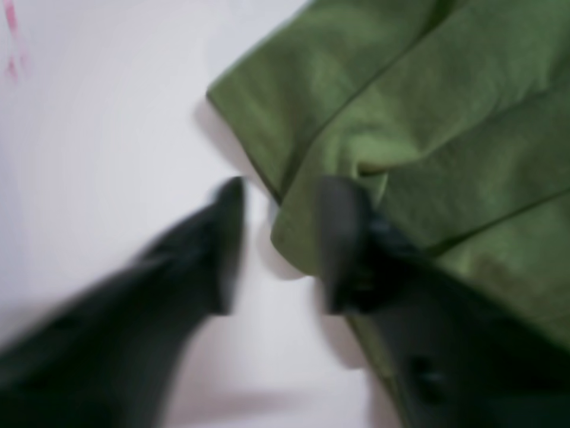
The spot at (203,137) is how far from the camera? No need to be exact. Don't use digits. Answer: eighteen centimetres
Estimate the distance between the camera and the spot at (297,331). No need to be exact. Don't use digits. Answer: seventeen centimetres
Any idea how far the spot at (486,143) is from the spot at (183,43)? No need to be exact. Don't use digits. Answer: sixteen centimetres
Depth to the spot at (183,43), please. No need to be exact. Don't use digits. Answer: eighteen centimetres
